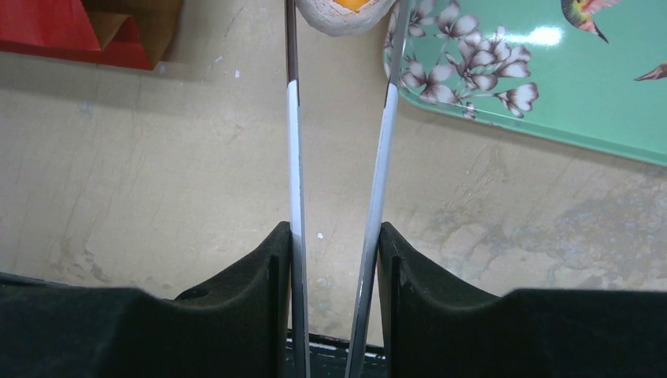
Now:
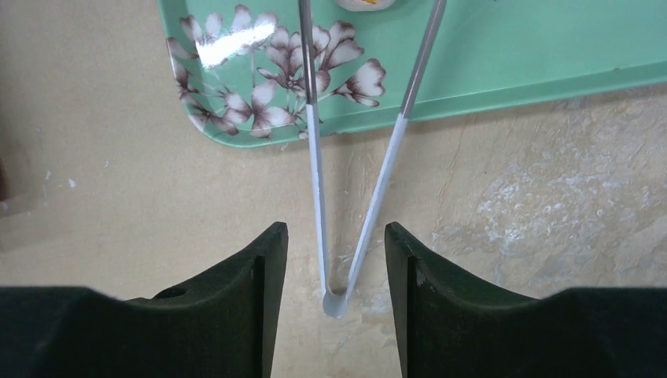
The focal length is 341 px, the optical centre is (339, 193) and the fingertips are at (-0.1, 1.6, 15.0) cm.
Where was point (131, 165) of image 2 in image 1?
[300, 81]
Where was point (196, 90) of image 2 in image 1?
[394, 47]
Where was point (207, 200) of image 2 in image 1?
[352, 134]
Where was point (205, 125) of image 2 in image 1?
[391, 75]
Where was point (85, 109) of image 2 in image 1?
[282, 21]
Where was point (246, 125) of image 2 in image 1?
[416, 90]
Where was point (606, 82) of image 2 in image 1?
out of view
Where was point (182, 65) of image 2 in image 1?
[396, 24]
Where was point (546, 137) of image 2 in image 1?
[625, 188]
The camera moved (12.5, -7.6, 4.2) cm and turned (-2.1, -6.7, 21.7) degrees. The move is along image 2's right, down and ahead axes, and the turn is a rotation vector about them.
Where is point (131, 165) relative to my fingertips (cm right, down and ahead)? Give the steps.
Same point in image 1: (300, 81)
Lens distortion: small
With the camera's turn undone = (300, 81) rotated by (2.1, 6.7, -21.7) degrees = (298, 84)
Disparity in x = 298 - 131 = 167 px
Pixels from centre = 298 - 339 = -41 px
Depth = (focal length * move right - pixels from centre * move ahead) / disparity = (341 * 12.5 - (-41) * 4.2) / 167 = (4262.5 - (-172.2)) / 167 = 4434.7 / 167 = 26.6 cm
Right of the camera ≈ -16.5 cm
Down from the camera ≈ -2.2 cm
Offset = (right, down, depth) - fingertips = (-16.5, -2.2, 26.6) - (-0.1, 1.6, 15.0) = (-16.4, -3.8, 11.6) cm
Between the fingers? no
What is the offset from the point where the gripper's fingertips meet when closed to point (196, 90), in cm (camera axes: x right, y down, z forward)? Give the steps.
Same point in image 1: (394, 47)
Lens distortion: small
With the camera's turn undone = (394, 47) rotated by (2.1, 6.7, -21.7) degrees = (373, 12)
Disparity in x = 373 - 196 = 177 px
Pixels from centre = 373 - 339 = 34 px
Depth = (focal length * move right - pixels from centre * move ahead) / disparity = (341 * 12.5 - 34 * 4.2) / 177 = (4262.5 - 142.8) / 177 = 4119.7 / 177 = 23.3 cm
Right of the camera = (x - centre x) * depth / focal length = (196 - 339) * 23.3 / 341 = -9.8 cm
Down from the camera = (y - centre y) * depth / focal length = (90 - 193) * 23.3 / 341 = -7.0 cm
Offset = (right, down, depth) - fingertips = (-9.8, -7.0, 23.3) - (-0.1, 1.6, 15.0) = (-9.7, -8.6, 8.3) cm
Between the fingers? no
